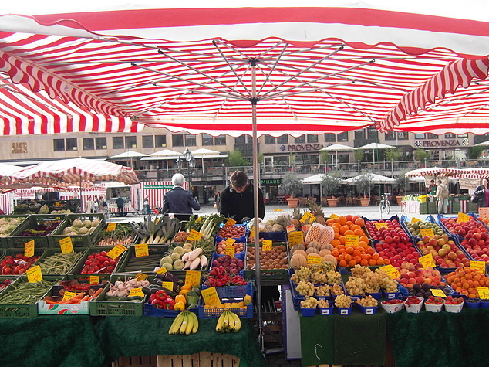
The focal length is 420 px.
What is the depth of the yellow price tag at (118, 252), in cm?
476.6
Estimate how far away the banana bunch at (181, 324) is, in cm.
361.5
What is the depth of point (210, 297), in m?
3.77
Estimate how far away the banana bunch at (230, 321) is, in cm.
358.4
